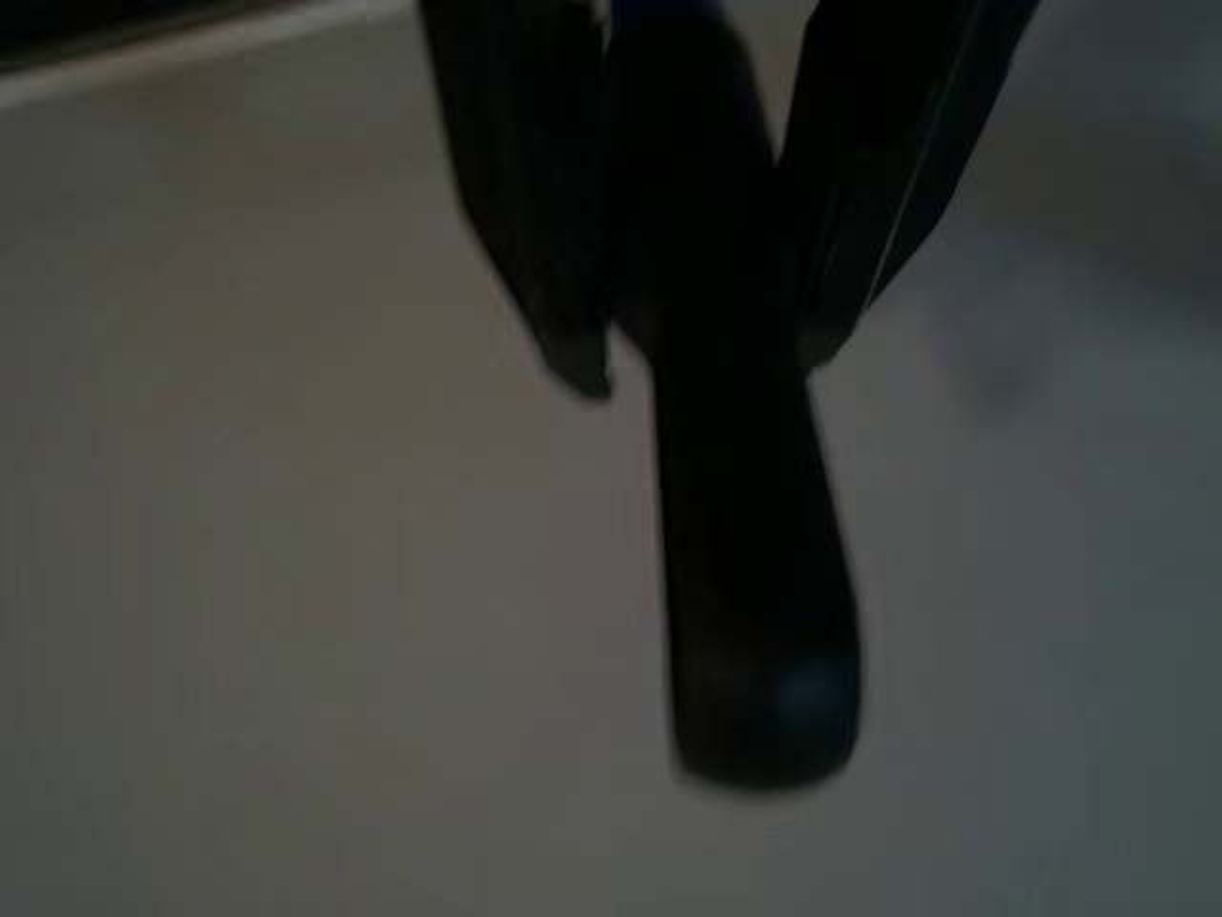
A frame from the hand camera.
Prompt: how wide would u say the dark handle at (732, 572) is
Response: 1.4 cm.

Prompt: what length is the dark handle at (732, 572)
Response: 3.6 cm.

